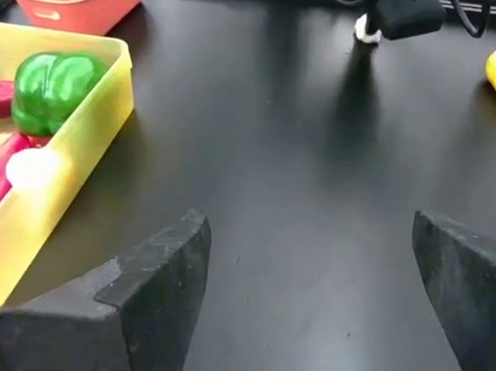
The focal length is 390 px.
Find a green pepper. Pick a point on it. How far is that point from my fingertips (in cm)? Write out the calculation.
Where the fingertips would meet: pixel (314, 226), depth: about 11.0 cm
Green pepper: pixel (59, 76), depth: about 31.4 cm
Forward = object depth - fingertip depth = 31.4 - 11.0 = 20.4 cm
Right of the fingertips: about -18.7 cm
Down from the fingertips: about -8.5 cm
Distance = sqrt(forward^2 + right^2 + down^2) = sqrt(20.4^2 + (-18.7)^2 + (-8.5)^2) = 28.9 cm
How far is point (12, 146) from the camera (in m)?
0.32
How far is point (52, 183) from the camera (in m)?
0.29
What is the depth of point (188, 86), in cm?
42.6
